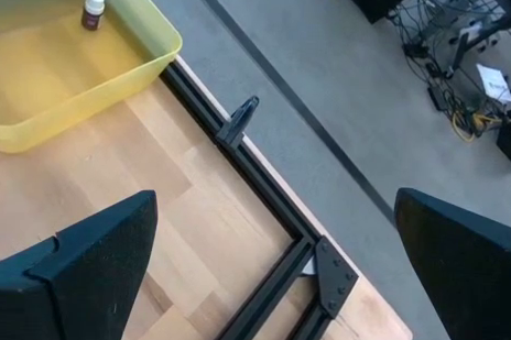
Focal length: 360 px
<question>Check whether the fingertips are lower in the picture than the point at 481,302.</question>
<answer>no</answer>
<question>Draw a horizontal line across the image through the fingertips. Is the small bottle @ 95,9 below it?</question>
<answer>no</answer>
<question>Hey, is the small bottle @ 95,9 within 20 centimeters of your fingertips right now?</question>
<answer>no</answer>
